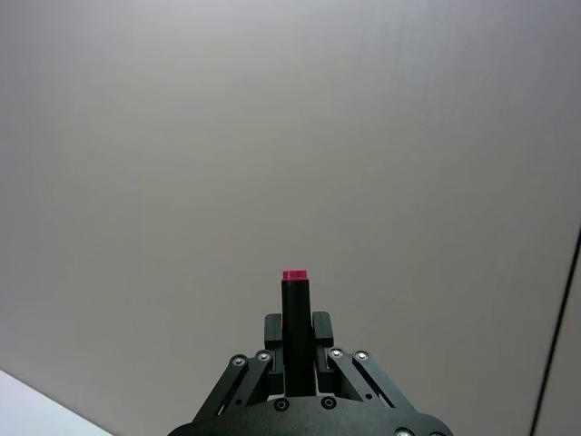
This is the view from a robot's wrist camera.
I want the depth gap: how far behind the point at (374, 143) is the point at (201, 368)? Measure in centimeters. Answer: 6.6
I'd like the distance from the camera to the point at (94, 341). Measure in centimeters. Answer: 51.1
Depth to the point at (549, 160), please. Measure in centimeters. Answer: 32.0
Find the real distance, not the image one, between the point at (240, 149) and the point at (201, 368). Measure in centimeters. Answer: 27.7
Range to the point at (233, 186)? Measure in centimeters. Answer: 44.0
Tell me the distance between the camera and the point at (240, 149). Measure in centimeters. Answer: 43.8
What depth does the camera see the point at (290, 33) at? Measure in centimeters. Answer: 42.0
